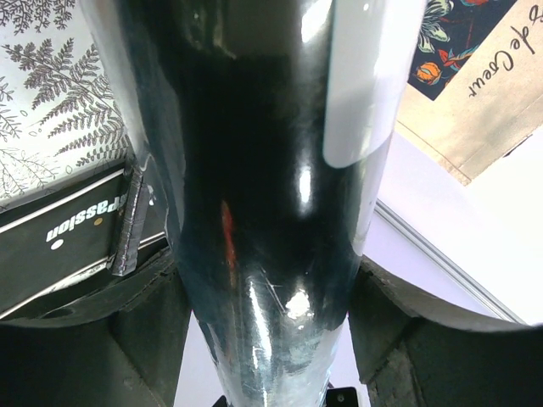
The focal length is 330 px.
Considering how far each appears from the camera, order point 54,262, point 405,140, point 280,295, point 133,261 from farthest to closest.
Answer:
point 405,140, point 133,261, point 54,262, point 280,295

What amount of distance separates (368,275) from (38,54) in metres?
0.20

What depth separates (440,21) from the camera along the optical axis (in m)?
0.35

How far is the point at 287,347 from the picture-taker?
11.4 cm

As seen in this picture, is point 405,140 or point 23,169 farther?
point 405,140

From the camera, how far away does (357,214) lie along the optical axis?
0.295ft

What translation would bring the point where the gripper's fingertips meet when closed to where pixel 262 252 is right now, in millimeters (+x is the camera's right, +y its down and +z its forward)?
(-1, -8, -64)

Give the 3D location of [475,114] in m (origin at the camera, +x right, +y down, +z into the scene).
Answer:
(0.229, -0.104, 0.369)

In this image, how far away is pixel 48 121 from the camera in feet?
0.68

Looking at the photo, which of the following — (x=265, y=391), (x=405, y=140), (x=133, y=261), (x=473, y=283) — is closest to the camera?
(x=265, y=391)

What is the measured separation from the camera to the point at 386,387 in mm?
88

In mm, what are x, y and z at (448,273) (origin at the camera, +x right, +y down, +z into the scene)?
(529, 201, 990)

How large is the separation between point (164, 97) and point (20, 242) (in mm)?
240

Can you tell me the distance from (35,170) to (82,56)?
3.45 inches

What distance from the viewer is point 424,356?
0.07m

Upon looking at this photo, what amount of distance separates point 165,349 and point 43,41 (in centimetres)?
17.4

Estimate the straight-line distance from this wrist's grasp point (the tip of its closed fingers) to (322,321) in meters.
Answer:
0.05

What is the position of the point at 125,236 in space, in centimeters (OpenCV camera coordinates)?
(-14.1, 2.8, 31.7)

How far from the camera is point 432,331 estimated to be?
63 millimetres

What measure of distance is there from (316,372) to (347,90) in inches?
4.63

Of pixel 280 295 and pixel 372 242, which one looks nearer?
pixel 280 295

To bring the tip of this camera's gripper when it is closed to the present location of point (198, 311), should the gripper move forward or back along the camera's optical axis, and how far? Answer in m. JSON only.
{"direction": "back", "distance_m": 0.035}

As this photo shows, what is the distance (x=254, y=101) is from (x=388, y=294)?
6.1cm

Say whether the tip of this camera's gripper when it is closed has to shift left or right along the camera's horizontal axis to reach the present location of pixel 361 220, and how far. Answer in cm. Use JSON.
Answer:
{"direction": "right", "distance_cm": 2.7}

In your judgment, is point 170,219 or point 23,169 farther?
point 23,169

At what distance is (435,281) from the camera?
38.61 inches

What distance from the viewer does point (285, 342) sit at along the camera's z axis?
112mm
